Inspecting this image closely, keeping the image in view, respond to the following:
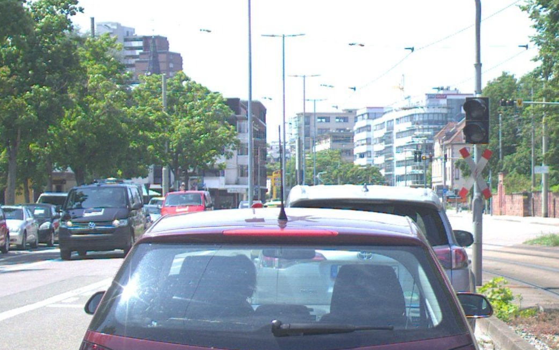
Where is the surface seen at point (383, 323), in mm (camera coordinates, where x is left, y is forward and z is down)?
(-377, 6633, 531)

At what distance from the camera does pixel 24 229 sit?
54.9m

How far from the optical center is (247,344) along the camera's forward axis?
20.9 ft

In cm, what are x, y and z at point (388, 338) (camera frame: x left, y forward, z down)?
(-44, 741, 65)

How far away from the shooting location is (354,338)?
20.6ft

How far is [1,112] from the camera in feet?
205

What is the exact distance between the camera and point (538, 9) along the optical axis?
78498 mm

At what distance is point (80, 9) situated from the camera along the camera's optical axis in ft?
237

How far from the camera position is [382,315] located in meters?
6.67

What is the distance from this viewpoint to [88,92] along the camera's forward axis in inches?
3117

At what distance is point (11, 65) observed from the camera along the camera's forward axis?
62.5 m
